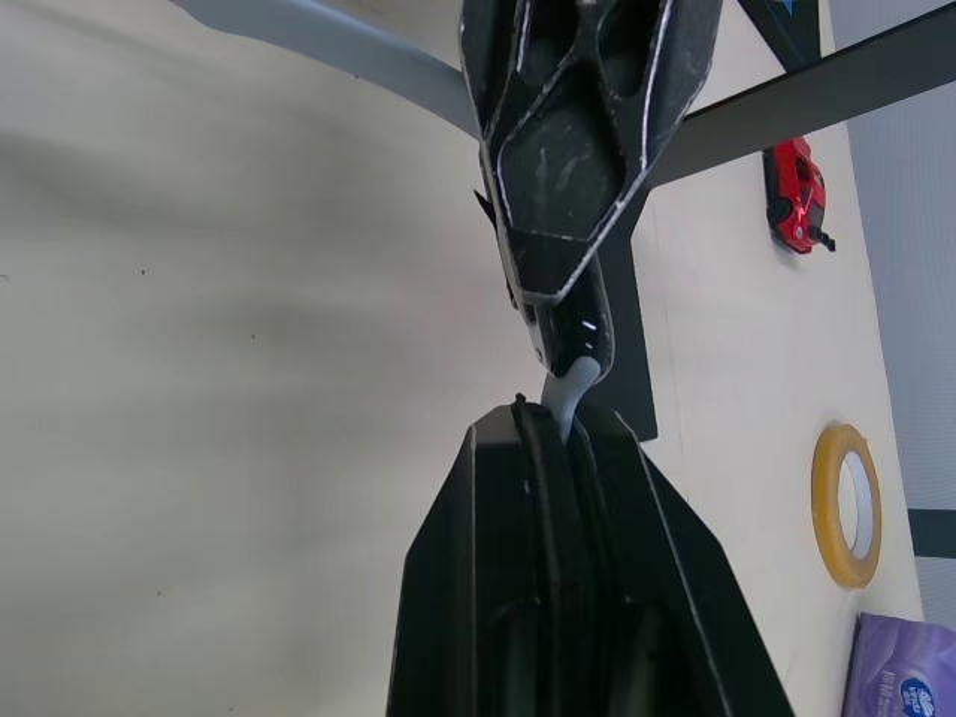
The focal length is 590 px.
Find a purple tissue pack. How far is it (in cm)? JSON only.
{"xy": [904, 660], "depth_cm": 37.7}
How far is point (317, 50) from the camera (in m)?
0.082
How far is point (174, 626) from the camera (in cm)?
12.3
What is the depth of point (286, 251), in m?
0.153
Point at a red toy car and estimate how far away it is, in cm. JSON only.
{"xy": [795, 179], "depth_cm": 40.3}
